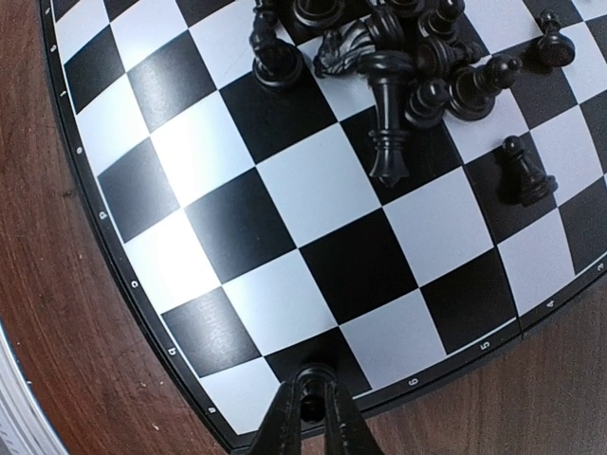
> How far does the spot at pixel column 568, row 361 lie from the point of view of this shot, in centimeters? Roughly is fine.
Its depth is about 12 cm.
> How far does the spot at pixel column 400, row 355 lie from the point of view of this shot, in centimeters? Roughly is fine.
Its depth is about 11 cm.
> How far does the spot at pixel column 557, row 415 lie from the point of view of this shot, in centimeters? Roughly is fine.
Its depth is about 12 cm.
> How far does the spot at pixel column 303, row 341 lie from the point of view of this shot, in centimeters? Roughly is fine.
Its depth is about 11 cm.
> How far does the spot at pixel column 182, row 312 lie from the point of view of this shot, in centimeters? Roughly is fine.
Its depth is about 12 cm.
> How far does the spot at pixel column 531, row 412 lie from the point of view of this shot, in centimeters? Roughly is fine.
Its depth is about 12 cm.
